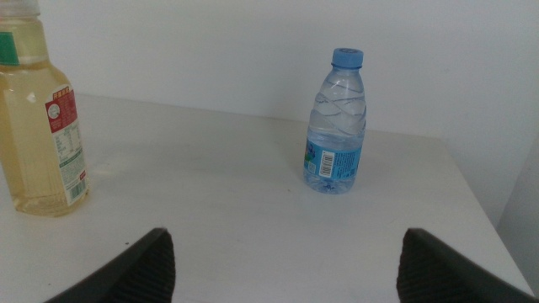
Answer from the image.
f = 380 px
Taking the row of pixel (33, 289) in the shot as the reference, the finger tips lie above it.
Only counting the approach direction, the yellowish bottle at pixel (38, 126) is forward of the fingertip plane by 8.6 in.
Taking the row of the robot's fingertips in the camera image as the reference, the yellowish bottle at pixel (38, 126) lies above it.
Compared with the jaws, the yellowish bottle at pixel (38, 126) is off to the left.
